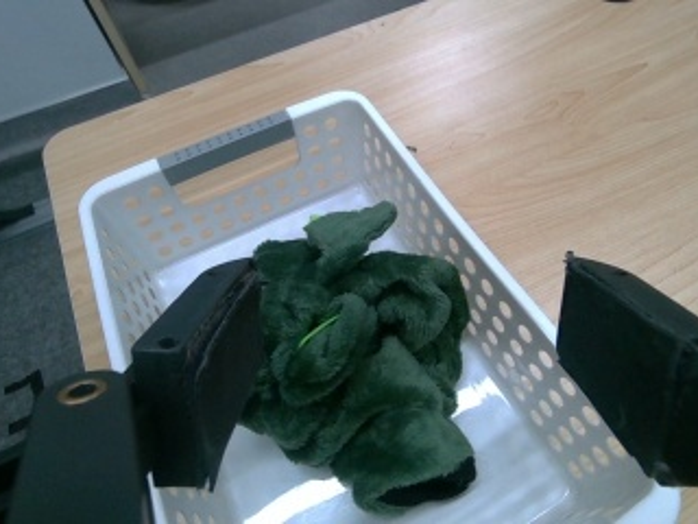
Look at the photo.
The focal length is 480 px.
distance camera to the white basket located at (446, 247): 248 millimeters
